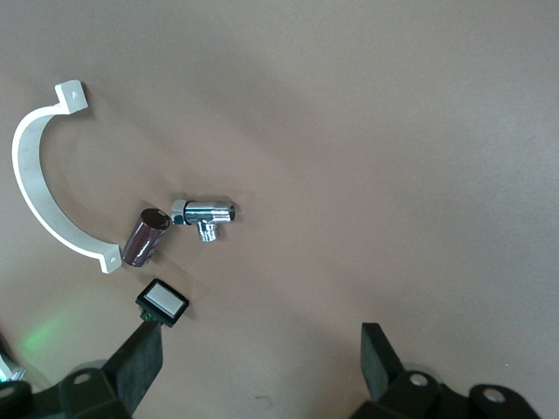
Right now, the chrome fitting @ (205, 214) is 0.172 m from the gripper tips.
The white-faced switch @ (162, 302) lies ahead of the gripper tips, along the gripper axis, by 0.204 m.
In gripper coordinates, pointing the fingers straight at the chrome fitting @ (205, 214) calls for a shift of 0.061 m left and 0.048 m up.
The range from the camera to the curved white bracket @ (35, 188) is 0.364 m.
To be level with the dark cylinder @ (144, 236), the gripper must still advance 0.171 m.
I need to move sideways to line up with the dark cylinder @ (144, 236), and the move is 0.126 m left.
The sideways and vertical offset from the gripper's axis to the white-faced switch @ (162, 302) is 0.122 m left and 0.054 m down.
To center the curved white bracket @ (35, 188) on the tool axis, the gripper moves 0.258 m left and 0.072 m up.
